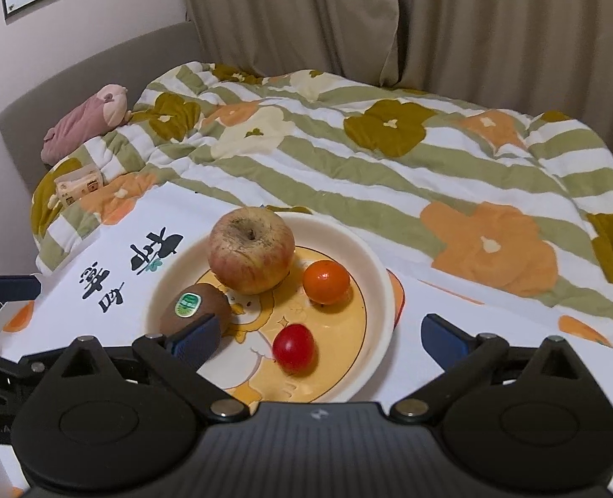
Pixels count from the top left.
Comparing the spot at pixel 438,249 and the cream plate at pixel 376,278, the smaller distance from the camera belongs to the cream plate at pixel 376,278.
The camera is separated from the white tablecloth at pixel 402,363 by 21.3 cm.
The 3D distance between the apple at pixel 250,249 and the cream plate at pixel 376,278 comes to 9.6 cm.
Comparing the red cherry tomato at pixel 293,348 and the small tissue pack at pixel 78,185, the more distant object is the small tissue pack.
